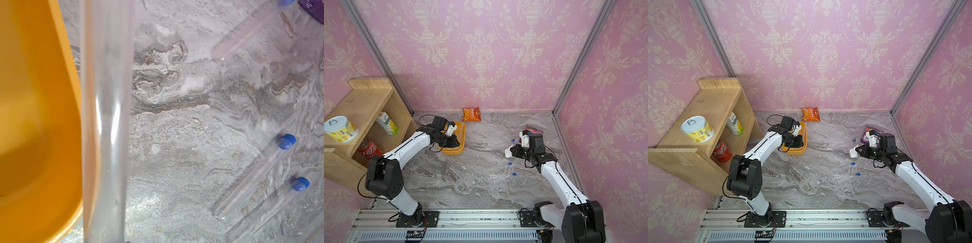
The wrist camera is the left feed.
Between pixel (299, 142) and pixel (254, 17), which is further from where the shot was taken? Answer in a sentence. In this photo, of pixel (254, 17) and pixel (299, 142), the more distant one is pixel (299, 142).
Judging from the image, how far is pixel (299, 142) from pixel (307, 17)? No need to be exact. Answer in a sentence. The straight-line distance between pixel (299, 142) and pixel (307, 17) is 173 millimetres.
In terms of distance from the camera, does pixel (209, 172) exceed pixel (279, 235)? no
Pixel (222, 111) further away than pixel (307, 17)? no
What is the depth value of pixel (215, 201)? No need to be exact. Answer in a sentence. By my estimate, pixel (215, 201) is 304 millimetres from the camera.
